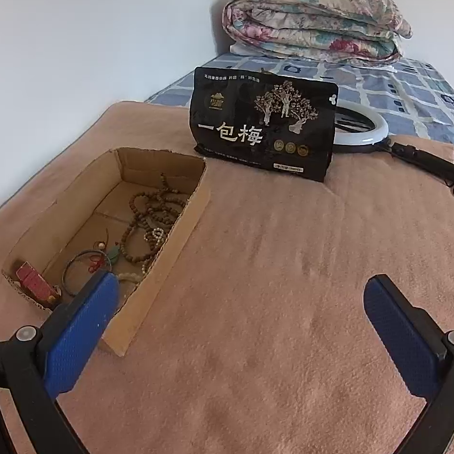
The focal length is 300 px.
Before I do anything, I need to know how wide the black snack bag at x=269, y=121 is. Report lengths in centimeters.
about 14.9 cm
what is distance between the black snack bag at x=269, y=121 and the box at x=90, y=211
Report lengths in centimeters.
about 30.2 cm
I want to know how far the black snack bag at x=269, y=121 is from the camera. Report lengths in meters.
about 0.448 m
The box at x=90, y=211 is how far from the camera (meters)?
about 0.395 m
